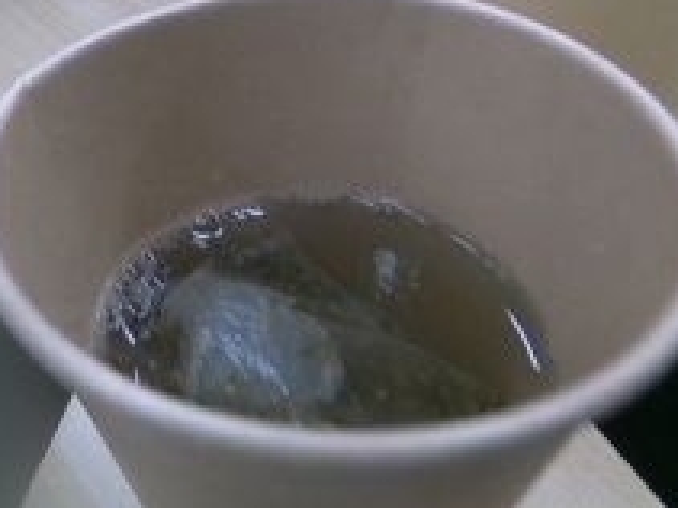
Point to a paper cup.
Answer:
[345,281]

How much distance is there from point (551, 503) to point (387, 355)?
0.063 m

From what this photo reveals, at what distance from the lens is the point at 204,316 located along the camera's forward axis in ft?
0.284

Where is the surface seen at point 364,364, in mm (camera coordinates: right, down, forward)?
(3, 13, 86)

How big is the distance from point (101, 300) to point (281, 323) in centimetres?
2.3

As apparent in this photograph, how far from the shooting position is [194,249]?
93 millimetres

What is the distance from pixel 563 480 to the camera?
0.442 feet

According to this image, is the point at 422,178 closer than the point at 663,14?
Yes

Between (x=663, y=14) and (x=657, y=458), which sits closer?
(x=657, y=458)

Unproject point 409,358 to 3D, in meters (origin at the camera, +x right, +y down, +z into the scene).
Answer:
(0.008, 0.013, 0.088)

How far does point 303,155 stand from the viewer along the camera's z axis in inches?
3.84

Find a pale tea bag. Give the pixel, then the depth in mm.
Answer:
(252, 342), 85 mm

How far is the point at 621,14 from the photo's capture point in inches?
7.20

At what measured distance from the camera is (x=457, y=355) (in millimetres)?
89

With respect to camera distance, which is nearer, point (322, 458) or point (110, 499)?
point (322, 458)

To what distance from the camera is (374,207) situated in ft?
0.323

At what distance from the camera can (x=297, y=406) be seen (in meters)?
0.082

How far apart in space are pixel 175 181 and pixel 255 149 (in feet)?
0.040
